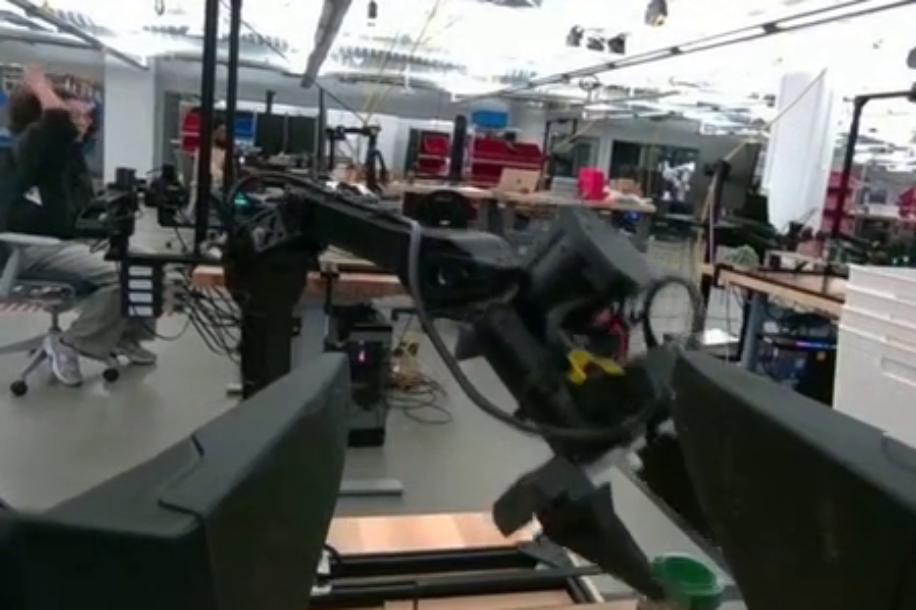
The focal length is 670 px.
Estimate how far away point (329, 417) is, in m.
0.091
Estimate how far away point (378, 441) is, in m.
3.072
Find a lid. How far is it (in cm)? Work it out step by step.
Location: (688, 580)
Edges: (662, 584), (721, 584)
Size in the image = 721 - 662 = 59 px
Real size ≈ 3.7 cm
Distance from the camera = focal length × real size / size in the image = 670 × 3.7 / 59 = 42.0 cm
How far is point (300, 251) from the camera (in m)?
0.647
